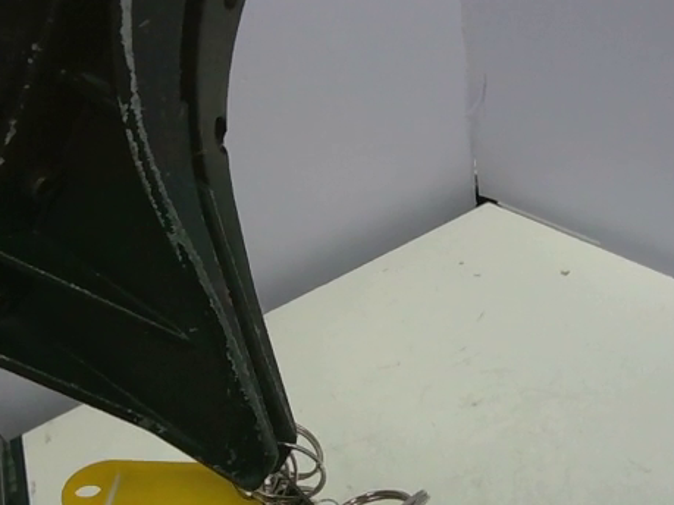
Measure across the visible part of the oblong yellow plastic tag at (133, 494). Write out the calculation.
Physical span ≈ 4.6 cm
Edge pixels: (62, 492), (251, 499)
Apparent span = √((251 − 62)² + (499 − 492)²) = 189 px
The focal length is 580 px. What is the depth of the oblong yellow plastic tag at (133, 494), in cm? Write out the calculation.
Depth = focal length × physical span / apparent span = 580 × 4.6 / 189 = 14.1 cm
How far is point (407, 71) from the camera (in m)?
0.733
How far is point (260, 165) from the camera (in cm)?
70.0
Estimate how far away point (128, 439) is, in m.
0.593
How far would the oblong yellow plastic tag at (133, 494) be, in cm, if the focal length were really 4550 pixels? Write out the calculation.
Depth = focal length × physical span / apparent span = 4550 × 4.6 / 189 = 110.7 cm
